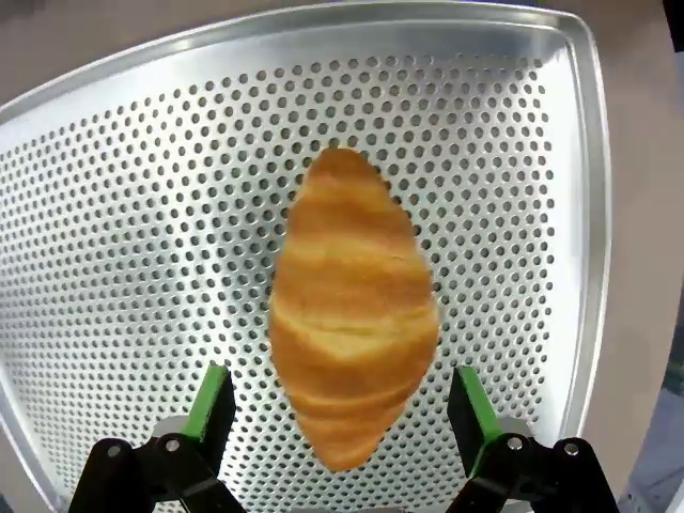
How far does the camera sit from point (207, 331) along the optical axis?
0.182 metres

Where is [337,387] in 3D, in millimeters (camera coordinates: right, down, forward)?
(-2, 45, 136)

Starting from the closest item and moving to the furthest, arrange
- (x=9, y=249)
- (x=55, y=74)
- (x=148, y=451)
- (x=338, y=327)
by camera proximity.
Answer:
(x=148, y=451)
(x=338, y=327)
(x=55, y=74)
(x=9, y=249)

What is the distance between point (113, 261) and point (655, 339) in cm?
32.4

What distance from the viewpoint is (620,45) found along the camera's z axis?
148 millimetres

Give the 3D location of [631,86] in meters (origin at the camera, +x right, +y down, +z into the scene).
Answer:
(0.158, -0.098, 0.153)

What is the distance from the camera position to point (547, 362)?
189mm

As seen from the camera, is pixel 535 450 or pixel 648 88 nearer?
pixel 535 450

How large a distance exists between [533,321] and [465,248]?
0.056 metres

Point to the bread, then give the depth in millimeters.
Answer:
(352, 320), 130 millimeters

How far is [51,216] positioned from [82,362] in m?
0.087

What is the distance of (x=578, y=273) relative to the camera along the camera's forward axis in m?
0.177

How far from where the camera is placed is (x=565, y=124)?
0.160 m

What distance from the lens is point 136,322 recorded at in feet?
0.595

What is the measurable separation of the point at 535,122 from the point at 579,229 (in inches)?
2.31

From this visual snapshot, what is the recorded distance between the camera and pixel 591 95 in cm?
14.9

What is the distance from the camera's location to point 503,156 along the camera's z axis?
16.4 cm
